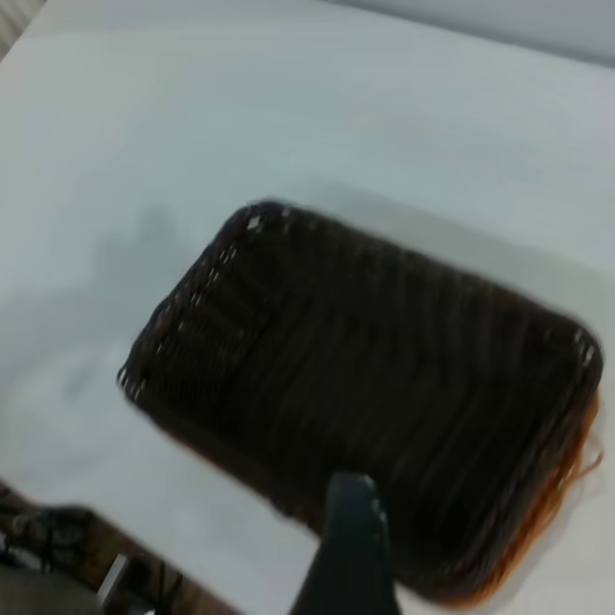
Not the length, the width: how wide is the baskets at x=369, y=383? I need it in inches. About 8.0in, judging by the image.
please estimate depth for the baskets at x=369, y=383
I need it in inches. Its depth is about 25.2in.
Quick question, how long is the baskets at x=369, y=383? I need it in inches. It's about 12.7in long.
